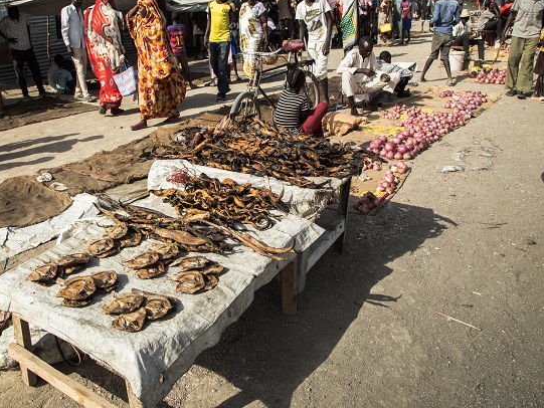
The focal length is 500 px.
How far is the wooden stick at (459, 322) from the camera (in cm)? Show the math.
Edge pixels: (436, 312), (481, 330)
True span: about 32.7 cm
Span in the image = sqrt((481 - 436)^2 + (330 - 312)^2) = 48 px
Depth = focal length * true span / span in the image = 500 * 32.7 / 48 = 340.6 cm
